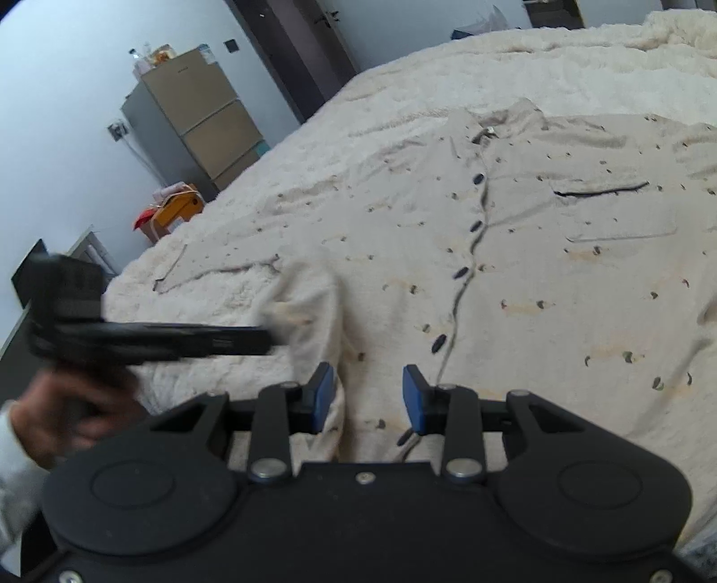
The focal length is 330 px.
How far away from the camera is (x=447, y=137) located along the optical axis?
1.497 ft

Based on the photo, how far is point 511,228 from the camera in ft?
0.93

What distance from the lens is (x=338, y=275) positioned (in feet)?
1.13

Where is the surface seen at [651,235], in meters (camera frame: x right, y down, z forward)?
(0.233, -0.052, 0.197)

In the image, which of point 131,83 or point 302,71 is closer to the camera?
point 131,83

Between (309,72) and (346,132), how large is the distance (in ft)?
7.70

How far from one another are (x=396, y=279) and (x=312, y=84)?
2908mm

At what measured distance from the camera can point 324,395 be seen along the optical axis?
0.347 feet

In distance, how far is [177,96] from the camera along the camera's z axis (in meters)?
1.01

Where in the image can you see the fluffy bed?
(449, 63)

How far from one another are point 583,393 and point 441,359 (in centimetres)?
9.8

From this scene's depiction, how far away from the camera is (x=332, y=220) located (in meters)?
0.43

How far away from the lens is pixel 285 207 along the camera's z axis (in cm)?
54.2

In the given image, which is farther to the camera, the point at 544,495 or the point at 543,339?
the point at 543,339

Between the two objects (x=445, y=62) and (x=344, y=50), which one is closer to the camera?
(x=445, y=62)

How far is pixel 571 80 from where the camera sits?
1.563 ft

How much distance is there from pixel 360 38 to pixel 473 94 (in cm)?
221.4

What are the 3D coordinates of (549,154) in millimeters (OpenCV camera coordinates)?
(217, -173, 330)

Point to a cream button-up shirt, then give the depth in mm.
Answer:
(537, 250), 250 mm
